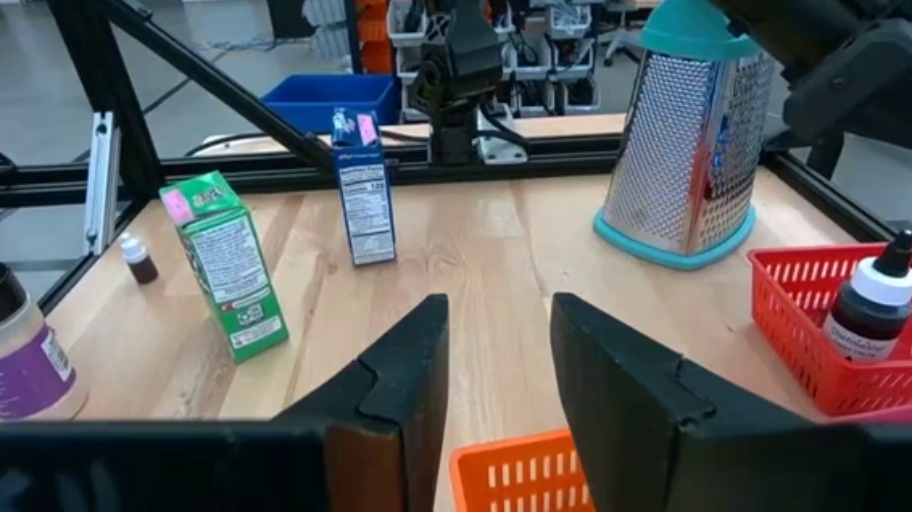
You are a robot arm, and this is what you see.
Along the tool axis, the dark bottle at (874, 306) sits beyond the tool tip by 15.8 centimetres.
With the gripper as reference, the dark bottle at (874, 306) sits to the right.
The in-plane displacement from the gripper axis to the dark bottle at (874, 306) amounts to 22.7 centimetres right and 8.9 centimetres down.
